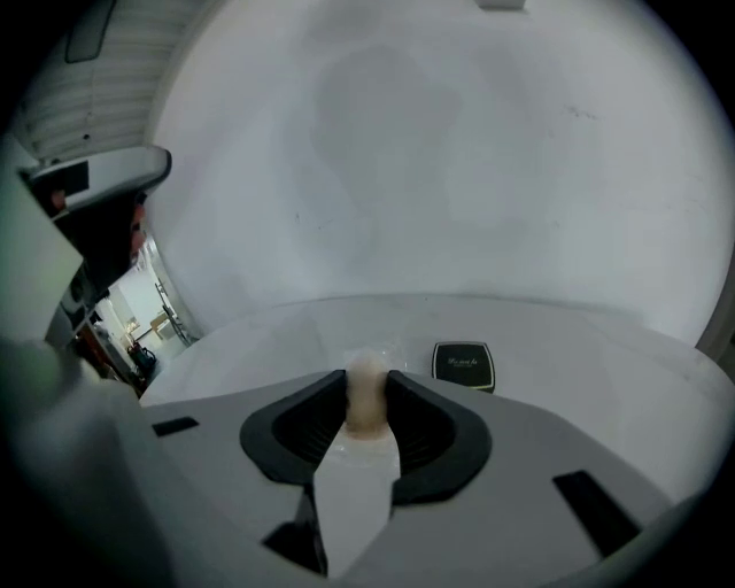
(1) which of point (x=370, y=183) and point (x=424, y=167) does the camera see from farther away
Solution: point (x=370, y=183)
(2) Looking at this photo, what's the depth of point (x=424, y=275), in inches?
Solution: 12.9
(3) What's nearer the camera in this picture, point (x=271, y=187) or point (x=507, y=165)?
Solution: point (x=507, y=165)
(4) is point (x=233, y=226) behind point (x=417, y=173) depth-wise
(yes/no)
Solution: yes
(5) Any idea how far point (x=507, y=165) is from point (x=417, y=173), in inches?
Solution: 5.6
